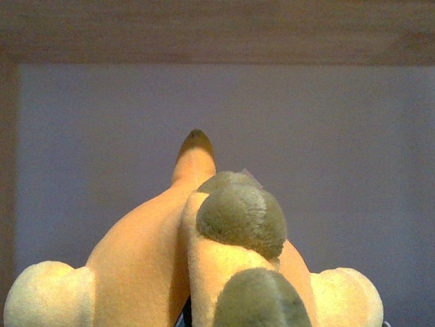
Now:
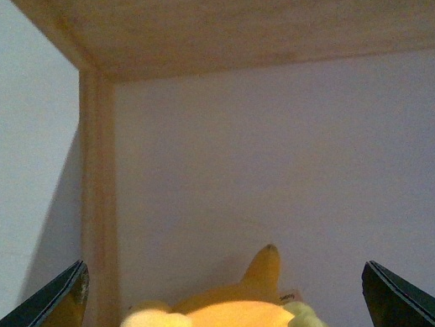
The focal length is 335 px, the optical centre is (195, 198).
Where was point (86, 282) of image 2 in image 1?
on the gripper
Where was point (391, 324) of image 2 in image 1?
on the gripper
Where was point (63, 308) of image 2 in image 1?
on the gripper
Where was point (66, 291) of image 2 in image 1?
on the gripper
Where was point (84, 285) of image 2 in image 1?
on the gripper
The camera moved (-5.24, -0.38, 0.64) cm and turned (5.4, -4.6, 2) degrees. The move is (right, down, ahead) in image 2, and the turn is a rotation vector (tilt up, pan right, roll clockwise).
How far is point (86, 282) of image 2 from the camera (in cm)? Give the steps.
In image 1: it moves with the camera, so can't triangulate
Estimated depth ≈ 10.3 cm
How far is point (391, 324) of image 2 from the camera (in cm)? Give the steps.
In image 1: it moves with the camera, so can't triangulate
Estimated depth ≈ 8.8 cm
